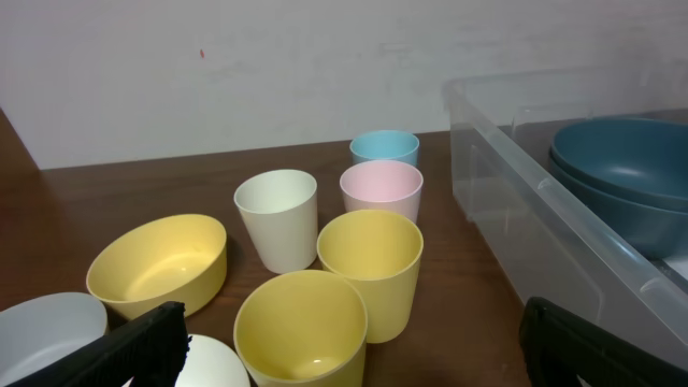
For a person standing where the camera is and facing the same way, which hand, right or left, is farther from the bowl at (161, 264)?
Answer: right
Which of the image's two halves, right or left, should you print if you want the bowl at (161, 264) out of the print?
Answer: right
